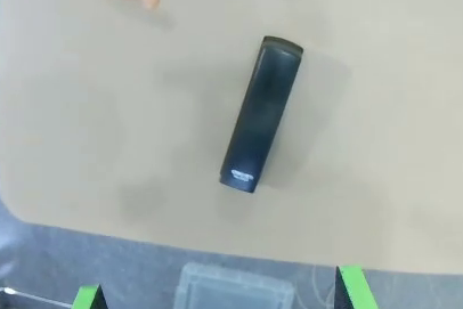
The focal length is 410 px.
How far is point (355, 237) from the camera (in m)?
0.346
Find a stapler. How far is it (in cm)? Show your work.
Location: (260, 113)
Opposite edges: (235, 189), (285, 40)
Apparent span = sqrt((285 - 235)^2 + (189 - 40)^2) = 157 px
Physical span ≈ 11.7 cm
Distance = focal length * physical span / apparent span = 410 * 11.7 / 157 = 30.6 cm
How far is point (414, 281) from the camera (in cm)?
122.9
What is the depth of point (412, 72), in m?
0.300
